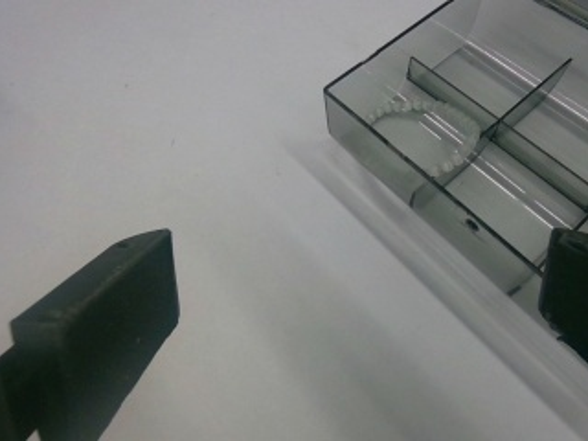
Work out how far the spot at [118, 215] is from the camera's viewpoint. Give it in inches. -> 8.8 in or so.
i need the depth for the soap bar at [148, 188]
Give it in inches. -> I don't see the soap bar anywhere in the frame.
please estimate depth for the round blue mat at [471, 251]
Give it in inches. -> There isn't a round blue mat in this view.
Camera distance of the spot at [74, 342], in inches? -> Close to 2.5 in.
